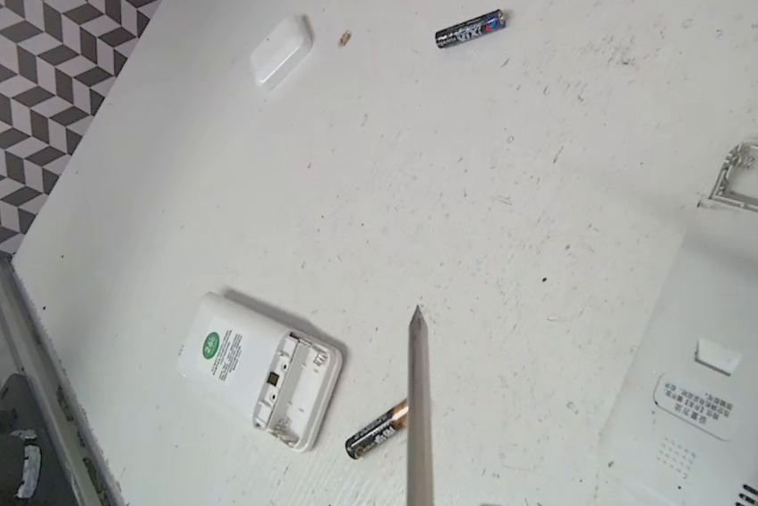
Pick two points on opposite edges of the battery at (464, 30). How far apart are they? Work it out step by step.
Real size ≈ 4.2 cm
Endpoints: (436, 41), (505, 16)
Apparent size = √((505 - 436)² + (41 - 16)²) = 73 px
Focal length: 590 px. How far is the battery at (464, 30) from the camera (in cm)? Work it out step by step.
Distance from the camera = focal length · real size / apparent size = 590 · 4.2 / 73 = 33.9 cm
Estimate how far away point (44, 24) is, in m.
0.639
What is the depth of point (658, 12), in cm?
28.3
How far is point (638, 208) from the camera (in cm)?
25.5
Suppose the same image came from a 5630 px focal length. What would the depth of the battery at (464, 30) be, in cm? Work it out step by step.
Distance from the camera = focal length · real size / apparent size = 5630 · 4.2 / 73 = 323.9 cm
